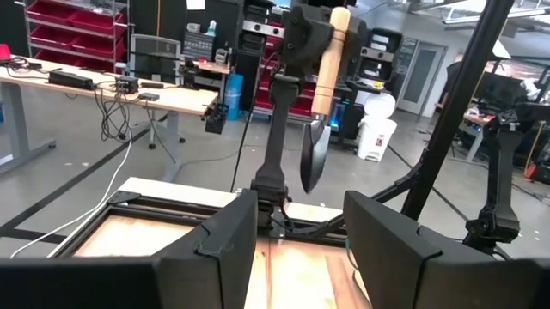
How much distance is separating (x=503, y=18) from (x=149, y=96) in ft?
6.31

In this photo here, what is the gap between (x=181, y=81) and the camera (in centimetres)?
267.9

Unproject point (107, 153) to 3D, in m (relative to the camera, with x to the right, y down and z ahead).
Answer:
(-1.686, -0.038, 2.749)

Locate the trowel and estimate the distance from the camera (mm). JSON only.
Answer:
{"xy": [315, 146], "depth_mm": 262}

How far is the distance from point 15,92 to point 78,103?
188.7 centimetres

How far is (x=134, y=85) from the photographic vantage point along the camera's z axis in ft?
6.47

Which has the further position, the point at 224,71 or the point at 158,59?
the point at 224,71

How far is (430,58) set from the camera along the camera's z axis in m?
5.21

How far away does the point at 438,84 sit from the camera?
5.29 meters

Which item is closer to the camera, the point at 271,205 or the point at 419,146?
the point at 271,205

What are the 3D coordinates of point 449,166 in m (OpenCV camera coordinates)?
(2.796, 0.147, 4.473)

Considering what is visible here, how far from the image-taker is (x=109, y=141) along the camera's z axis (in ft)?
9.74

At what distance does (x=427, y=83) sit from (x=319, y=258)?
5.69 metres

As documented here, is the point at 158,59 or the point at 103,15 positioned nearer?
the point at 158,59

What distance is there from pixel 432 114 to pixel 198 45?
14.890ft

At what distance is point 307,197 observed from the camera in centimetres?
271.6

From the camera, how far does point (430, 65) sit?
523.9 cm

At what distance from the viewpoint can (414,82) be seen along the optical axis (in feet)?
17.77
